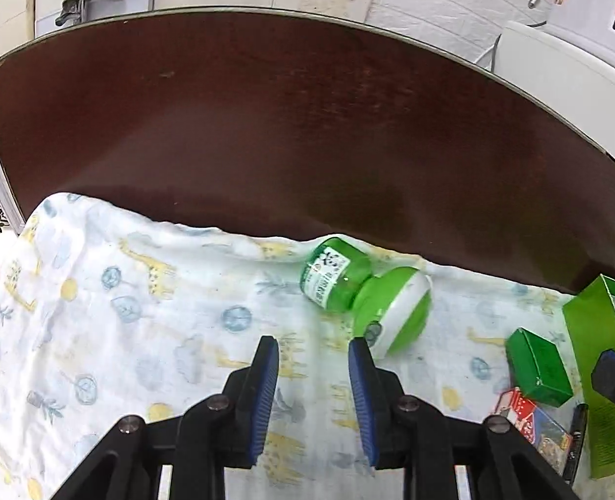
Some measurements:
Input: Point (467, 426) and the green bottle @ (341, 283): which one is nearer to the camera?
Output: point (467, 426)
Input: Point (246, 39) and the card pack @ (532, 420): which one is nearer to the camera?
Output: point (246, 39)
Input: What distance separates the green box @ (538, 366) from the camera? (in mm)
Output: roughly 160 millimetres
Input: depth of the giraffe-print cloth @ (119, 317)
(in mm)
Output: roughly 170 millimetres
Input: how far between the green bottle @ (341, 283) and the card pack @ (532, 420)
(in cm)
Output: roughly 17.9 centimetres
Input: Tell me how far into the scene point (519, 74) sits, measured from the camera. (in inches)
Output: roughly 14.2 inches
